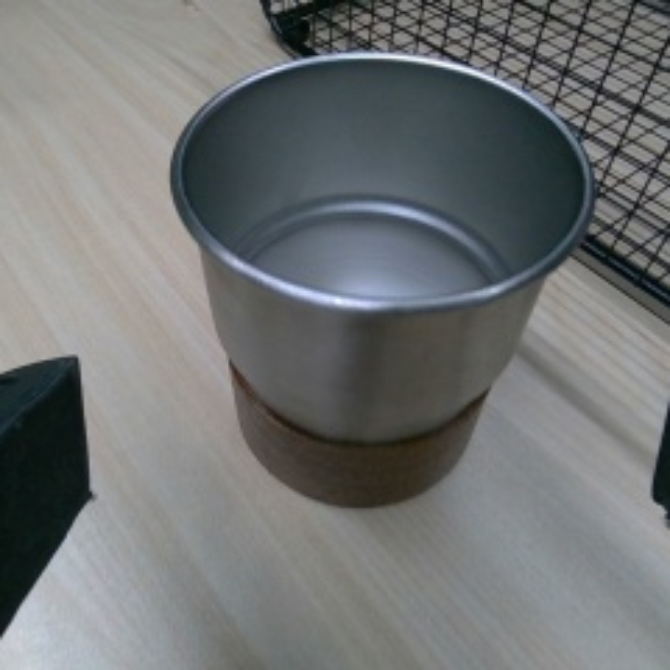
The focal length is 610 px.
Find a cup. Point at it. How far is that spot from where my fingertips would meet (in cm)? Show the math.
Where the fingertips would meet: pixel (356, 370), depth ≈ 11.2 cm
Cup: pixel (381, 180), depth ≈ 15.8 cm
Ahead = object depth − fingertip depth = 15.8 − 11.2 = 4.6 cm
Right of the fingertips ≈ 1.0 cm
Down from the fingertips ≈ -4.7 cm
Straight-line distance = √(ahead² + right² + down²) = √(4.6² + 1.0² + (-4.7)²) = 6.7 cm
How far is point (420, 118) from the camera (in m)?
0.144
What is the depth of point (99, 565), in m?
0.149
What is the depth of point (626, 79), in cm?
28.9
